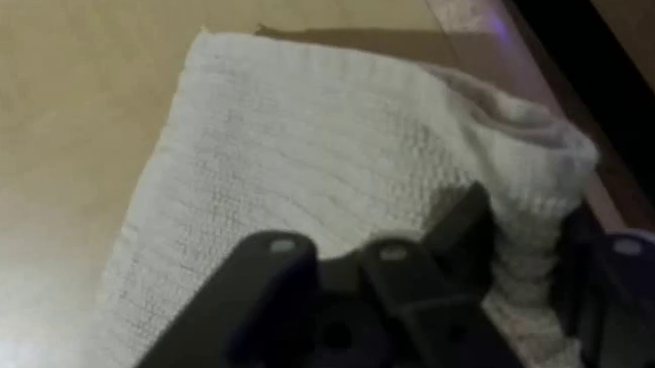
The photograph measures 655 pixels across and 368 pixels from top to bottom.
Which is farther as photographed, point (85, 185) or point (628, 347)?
point (85, 185)

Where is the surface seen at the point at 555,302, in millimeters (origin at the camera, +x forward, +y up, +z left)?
(149, -24, -47)

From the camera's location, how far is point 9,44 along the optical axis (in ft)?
0.944

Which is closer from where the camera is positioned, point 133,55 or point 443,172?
point 443,172

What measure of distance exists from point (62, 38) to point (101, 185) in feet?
0.190

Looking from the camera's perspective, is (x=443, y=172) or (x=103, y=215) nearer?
(x=443, y=172)

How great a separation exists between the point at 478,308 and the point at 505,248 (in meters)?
0.047

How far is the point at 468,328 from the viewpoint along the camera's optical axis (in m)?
0.098

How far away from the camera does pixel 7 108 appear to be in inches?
11.27

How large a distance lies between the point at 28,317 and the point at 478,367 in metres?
0.229

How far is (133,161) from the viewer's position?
0.907ft

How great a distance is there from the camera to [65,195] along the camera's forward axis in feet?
0.919

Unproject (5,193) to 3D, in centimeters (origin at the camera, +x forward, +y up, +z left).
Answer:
(28.4, -0.3, 11.8)

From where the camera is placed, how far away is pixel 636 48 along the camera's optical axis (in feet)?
3.363

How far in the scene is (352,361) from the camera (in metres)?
0.121

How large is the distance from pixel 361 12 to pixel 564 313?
15.3 centimetres

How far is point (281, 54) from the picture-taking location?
226mm
